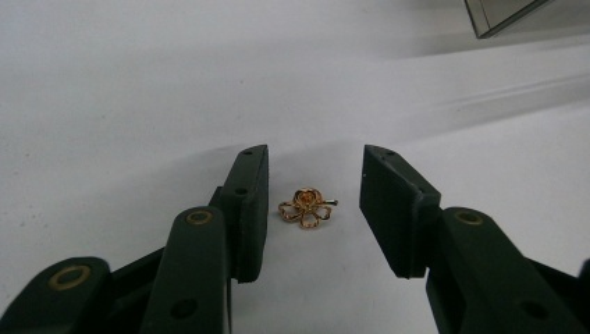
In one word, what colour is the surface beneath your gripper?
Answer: White
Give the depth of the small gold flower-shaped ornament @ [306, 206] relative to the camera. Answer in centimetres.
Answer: 11.6 cm.
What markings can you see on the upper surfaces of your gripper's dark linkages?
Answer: They have round, brass-coloured rings around the pivot points.
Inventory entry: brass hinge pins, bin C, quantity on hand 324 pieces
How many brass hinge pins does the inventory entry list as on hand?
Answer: 324 pieces
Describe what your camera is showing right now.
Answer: My two dark gripper fingers are open on either side of a small gold flower-shaped ornament, with the corner of another object at the top right.
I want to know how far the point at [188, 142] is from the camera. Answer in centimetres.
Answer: 11.6 cm.
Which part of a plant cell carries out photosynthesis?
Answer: The chloroplast
